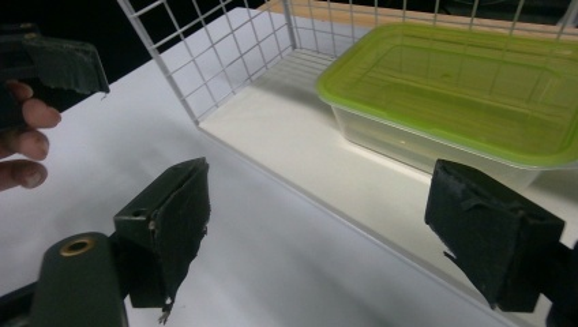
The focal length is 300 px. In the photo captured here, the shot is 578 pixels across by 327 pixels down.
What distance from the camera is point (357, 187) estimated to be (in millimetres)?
206

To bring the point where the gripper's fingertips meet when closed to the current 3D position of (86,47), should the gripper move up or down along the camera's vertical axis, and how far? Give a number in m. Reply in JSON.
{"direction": "up", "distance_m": 0.066}

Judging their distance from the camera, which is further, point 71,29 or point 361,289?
point 71,29

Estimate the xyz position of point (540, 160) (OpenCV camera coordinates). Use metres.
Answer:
(0.114, -0.001, 0.133)

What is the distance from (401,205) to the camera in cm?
19.0

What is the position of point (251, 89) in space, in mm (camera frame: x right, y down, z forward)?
(-40, -80, 320)

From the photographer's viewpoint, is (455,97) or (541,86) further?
(455,97)

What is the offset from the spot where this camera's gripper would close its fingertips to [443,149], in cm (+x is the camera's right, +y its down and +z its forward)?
(8.1, -1.5, 5.9)

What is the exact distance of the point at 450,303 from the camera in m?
0.160

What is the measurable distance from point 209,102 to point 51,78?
183 millimetres

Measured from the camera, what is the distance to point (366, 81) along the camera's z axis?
22.3 cm

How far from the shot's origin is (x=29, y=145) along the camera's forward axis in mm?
189

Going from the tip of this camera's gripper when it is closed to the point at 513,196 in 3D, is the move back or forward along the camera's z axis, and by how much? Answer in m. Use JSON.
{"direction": "back", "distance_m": 0.044}

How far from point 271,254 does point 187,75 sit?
0.971 ft

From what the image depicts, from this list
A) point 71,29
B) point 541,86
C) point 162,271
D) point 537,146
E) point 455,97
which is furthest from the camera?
point 71,29

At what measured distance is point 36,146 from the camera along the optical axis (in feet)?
0.629

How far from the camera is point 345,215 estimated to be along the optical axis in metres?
0.197

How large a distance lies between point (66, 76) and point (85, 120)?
26.8 cm

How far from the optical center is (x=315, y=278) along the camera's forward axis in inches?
7.31

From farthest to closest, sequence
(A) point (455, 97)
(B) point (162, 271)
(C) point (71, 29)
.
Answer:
(C) point (71, 29)
(A) point (455, 97)
(B) point (162, 271)

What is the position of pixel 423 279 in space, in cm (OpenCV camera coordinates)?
(7.8, 6.8, 17.1)

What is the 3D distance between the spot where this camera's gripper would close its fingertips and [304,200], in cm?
11.6

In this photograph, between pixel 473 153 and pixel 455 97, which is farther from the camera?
pixel 455 97

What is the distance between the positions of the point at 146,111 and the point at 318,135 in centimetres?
23.5

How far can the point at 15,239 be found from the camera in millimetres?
267

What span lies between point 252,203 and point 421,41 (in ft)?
0.610
